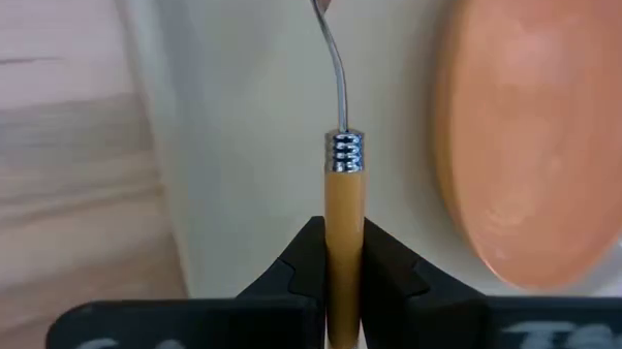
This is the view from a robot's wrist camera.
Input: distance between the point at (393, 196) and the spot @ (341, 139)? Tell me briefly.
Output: My estimate is 0.112 m.
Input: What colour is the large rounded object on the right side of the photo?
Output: Orange-pink
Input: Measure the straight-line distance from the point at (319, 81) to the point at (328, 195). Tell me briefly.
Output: About 0.081 m, straight-line.
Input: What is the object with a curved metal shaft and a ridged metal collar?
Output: A utensil or hand tool
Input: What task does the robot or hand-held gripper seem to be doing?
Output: It seems to be holding a handled utensil over a pale surface beside a rounded object.
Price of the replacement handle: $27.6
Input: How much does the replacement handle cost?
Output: $27.6
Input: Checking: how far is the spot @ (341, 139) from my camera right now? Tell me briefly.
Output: Approximately 0.080 m.
